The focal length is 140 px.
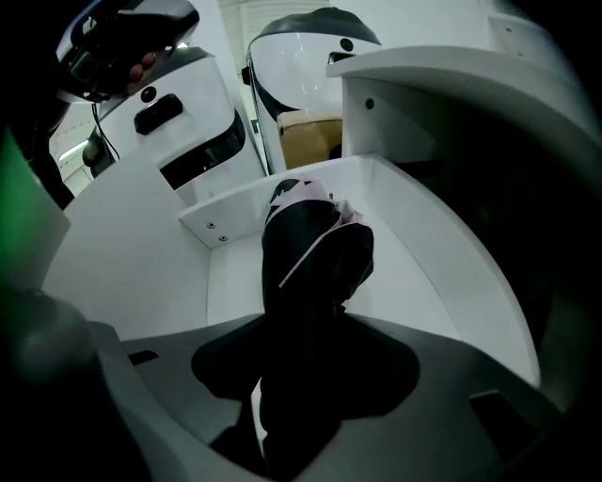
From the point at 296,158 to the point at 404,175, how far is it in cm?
23.9

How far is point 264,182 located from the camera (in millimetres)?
184

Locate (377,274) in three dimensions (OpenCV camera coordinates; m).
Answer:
(0.097, 0.044, 0.168)

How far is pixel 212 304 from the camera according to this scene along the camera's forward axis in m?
0.18

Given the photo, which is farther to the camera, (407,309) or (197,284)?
(197,284)

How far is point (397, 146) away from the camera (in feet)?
0.64

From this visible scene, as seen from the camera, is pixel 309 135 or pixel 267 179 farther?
pixel 309 135

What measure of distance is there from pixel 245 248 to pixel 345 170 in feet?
0.66

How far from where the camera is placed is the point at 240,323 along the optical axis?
7.3 cm

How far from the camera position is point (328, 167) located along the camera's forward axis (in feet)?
0.64

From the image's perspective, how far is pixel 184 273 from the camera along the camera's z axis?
158 millimetres

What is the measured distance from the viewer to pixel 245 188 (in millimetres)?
182

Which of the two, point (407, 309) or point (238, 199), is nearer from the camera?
point (407, 309)

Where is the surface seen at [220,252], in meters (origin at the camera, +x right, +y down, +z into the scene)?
(-0.143, 0.022, 0.228)

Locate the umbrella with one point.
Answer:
[315, 247]

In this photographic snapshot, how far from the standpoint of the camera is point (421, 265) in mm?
158

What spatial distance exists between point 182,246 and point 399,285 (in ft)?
0.98
